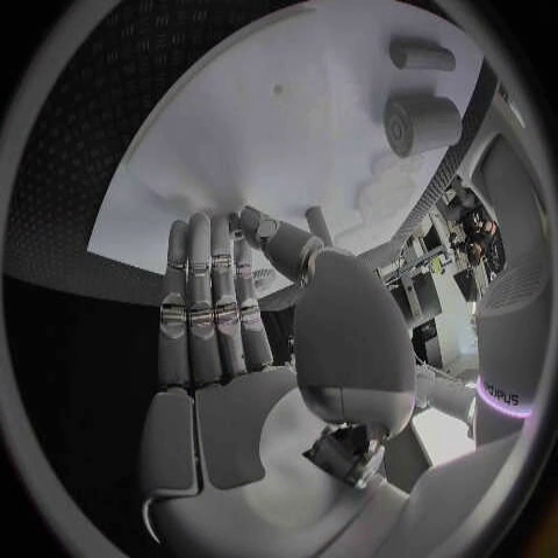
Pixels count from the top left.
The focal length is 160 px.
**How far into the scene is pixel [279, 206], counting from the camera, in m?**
I'd say 0.14 m.

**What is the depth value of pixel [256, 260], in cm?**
About 22 cm.

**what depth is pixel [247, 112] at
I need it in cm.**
Pixel [247, 112] sits about 7 cm away.

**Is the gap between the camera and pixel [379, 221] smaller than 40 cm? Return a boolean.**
true

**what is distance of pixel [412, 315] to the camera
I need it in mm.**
The camera is 910 mm from pixel [412, 315].

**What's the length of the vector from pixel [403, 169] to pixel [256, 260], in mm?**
I get 209 mm.

